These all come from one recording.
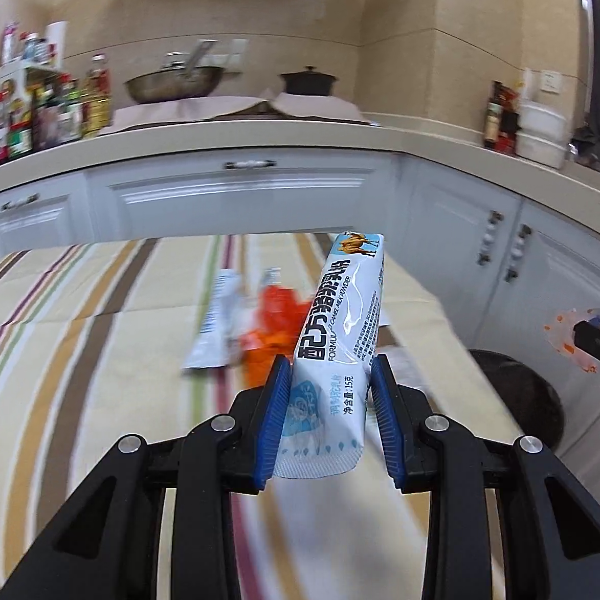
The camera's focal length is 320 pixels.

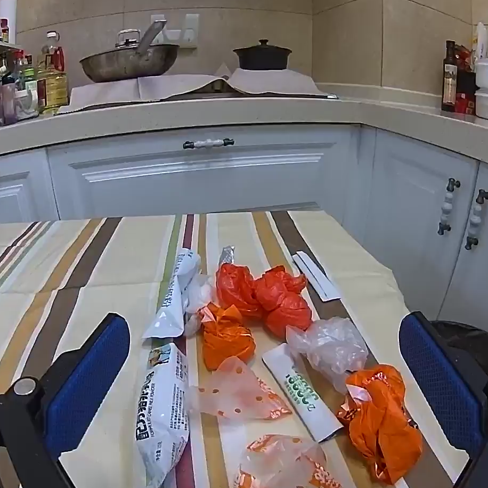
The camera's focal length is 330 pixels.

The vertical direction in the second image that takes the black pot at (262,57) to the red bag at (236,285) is down.
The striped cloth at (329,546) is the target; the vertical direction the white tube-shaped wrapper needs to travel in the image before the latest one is down.
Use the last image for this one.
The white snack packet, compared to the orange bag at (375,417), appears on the left side in the image.
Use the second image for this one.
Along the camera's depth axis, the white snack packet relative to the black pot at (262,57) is closer.
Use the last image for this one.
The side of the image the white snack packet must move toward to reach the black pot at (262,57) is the right.
